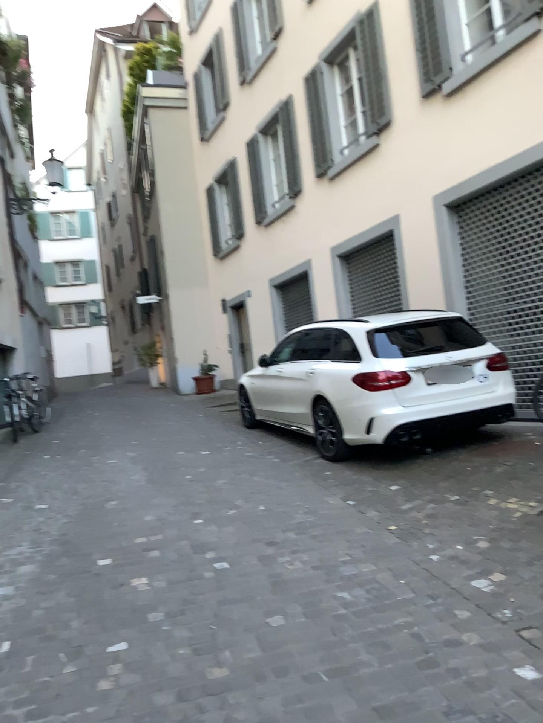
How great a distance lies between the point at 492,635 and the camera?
2.60 m

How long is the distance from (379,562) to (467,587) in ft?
1.82

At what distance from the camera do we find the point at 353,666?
8.00ft

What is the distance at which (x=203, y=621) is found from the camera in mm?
2920

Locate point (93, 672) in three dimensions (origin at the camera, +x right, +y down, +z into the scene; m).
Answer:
(-0.75, 1.35, 2.56)

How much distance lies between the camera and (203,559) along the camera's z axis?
3.70 metres

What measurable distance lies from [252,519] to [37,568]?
4.84 ft

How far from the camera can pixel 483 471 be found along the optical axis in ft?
15.6

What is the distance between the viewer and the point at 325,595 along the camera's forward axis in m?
3.09

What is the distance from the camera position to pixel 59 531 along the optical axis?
4461mm

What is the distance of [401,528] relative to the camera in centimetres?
399

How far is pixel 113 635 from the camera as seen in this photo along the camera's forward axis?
9.36 ft

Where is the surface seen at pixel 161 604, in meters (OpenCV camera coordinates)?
(-0.57, 1.30, 3.13)

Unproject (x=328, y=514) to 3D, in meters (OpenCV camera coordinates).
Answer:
(0.42, 1.17, 4.41)
